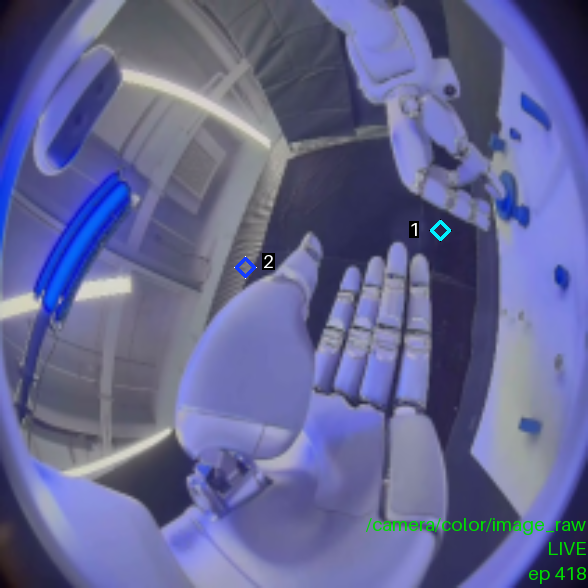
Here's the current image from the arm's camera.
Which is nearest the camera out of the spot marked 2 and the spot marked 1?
Out of the spot marked 2 and the spot marked 1, closest to the camera is the spot marked 1.
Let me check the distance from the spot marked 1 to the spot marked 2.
Taking depth into account, the spot marked 1 and the spot marked 2 are 1.238 m apart.
